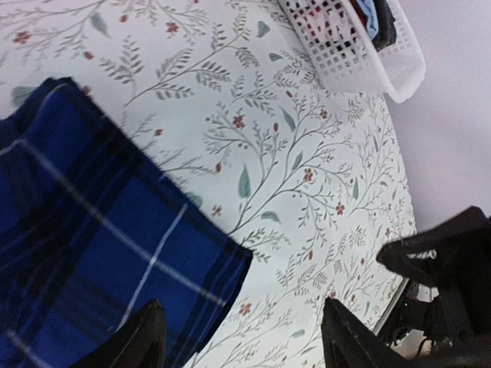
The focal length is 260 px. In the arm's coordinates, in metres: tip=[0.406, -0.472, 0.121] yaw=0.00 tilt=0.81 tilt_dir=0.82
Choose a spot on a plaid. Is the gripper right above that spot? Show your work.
Plaid: at (101, 237)
Where the gripper would land: (168, 269)
Offset right in the picture ≈ -0.044 m
Offset up in the picture ≈ 0.023 m
Picture right, in the arm's axes = (cos(yaw), sin(yaw)) = (cos(0.00), sin(0.00)) = (1.000, 0.000)
Picture up, in the arm's axes = (-sin(yaw), cos(yaw)) = (0.000, 1.000)
Move = offset right × picture right + offset up × picture up = -0.044 × (1.000, 0.000) + 0.023 × (0.000, 1.000) = (-0.044, 0.023) m
New position = tip + move = (0.406, -0.472) + (-0.044, 0.023) = (0.362, -0.449) m
Distance to move = √((-0.044)² + 0.023²) = 0.050 m
Lined up (within 0.02 m)? 0.050 ≥ 0.02, so no
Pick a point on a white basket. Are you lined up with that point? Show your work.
White basket: at (348, 64)
Where the gripper would land: (168, 269)
Offset right in the picture ≈ 0.185 m
Offset up in the picture ≈ 0.203 m
Picture right, in the arm's axes = (cos(yaw), sin(yaw)) = (cos(0.00), sin(0.00)) = (1.000, 0.000)
Picture up, in the arm's axes = (-sin(yaw), cos(yaw)) = (0.000, 1.000)
Move = offset right × picture right + offset up × picture up = 0.185 × (1.000, 0.000) + 0.203 × (0.000, 1.000) = (0.185, 0.203) m
New position = tip + move = (0.406, -0.472) + (0.185, 0.203) = (0.591, -0.269) m
Distance to move = √(0.185² + 0.203²) = 0.275 m
Lined up (within 0.02 m)? 0.275 ≥ 0.02, so no
